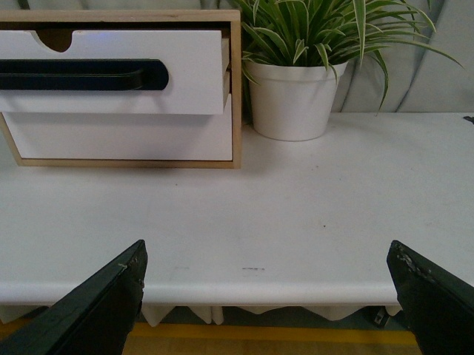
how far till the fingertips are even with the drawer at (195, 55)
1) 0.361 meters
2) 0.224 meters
2
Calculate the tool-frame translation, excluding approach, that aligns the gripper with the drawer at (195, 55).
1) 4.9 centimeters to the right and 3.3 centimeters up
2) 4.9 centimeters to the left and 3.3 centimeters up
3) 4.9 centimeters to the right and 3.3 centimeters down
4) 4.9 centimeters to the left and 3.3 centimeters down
2
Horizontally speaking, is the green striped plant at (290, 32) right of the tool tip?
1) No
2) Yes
2
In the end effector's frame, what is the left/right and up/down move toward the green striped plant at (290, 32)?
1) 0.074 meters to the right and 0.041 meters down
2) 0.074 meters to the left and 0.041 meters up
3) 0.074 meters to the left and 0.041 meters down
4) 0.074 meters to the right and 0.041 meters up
4
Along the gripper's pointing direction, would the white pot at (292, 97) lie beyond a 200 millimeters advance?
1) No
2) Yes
2
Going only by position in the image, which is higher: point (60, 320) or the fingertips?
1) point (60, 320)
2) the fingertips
2
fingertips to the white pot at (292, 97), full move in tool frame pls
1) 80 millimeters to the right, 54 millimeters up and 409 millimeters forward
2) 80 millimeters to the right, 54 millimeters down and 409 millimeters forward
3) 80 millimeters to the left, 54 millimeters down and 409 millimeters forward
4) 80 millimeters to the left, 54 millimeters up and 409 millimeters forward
2
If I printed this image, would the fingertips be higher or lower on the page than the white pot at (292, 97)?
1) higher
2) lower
2
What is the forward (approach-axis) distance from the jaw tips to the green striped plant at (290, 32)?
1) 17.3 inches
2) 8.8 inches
1
